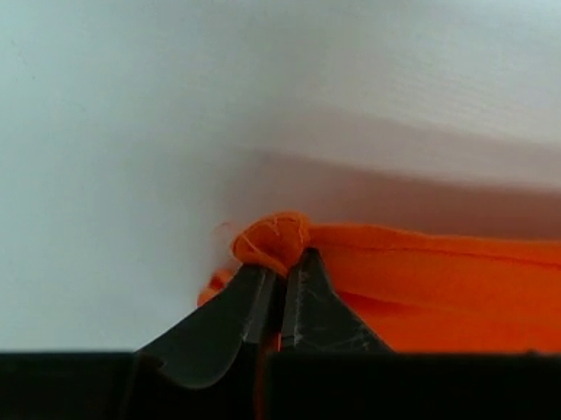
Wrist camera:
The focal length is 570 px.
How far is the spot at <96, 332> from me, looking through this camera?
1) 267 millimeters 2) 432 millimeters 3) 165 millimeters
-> 1
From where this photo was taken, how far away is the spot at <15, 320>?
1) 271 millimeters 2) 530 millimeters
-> 1
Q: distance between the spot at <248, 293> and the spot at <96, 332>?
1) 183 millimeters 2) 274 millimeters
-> 1
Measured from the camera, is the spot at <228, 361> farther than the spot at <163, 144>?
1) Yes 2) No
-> 2
